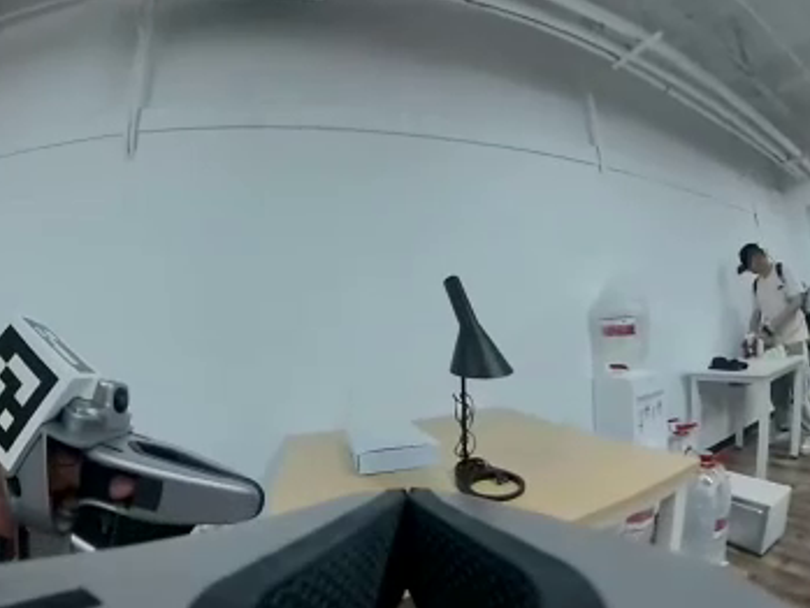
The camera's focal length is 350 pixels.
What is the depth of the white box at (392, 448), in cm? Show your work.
True size ≈ 24.7 cm
Edges: (350, 453), (438, 443)
Size in the image = √((438 − 350)² + (453 − 443)²) = 89 px
Distance = focal length × true size ÷ size in the image = 350 × 24.7 ÷ 89 = 97.1 cm
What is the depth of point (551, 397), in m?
1.765
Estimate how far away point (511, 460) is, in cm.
93.9
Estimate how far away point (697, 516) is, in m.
1.141
